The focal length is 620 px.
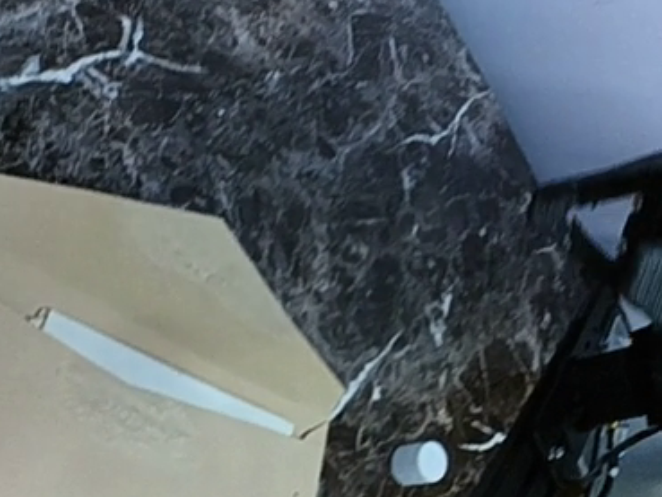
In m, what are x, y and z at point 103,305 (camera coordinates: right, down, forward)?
(-0.096, 0.023, 0.248)

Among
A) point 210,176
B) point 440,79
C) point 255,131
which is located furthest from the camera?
point 440,79

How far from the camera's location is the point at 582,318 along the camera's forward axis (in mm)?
584

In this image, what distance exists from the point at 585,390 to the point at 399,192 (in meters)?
0.236

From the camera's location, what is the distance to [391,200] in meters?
0.418

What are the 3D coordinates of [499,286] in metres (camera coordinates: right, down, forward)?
(0.136, 0.029, 0.484)

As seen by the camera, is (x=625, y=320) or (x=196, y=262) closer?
(x=196, y=262)

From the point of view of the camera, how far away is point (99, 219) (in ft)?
0.774

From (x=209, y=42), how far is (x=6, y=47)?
0.125m

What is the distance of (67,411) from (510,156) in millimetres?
483

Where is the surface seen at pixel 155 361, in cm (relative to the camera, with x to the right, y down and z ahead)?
(-7.6, 4.7, 25.4)

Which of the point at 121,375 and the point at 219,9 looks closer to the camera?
the point at 121,375

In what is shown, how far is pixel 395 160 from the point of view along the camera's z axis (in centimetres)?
43.7

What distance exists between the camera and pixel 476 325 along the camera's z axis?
442mm

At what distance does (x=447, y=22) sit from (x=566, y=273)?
280 mm

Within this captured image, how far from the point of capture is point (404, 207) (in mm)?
425

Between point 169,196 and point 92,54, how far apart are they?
8.4 centimetres

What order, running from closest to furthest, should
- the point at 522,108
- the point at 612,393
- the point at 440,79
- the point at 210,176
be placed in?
the point at 210,176 < the point at 612,393 < the point at 440,79 < the point at 522,108

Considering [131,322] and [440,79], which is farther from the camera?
[440,79]

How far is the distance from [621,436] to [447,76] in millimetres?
380

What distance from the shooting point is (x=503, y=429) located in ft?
1.391

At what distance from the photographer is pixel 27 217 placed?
22.6 centimetres

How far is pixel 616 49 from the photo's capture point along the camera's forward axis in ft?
1.904
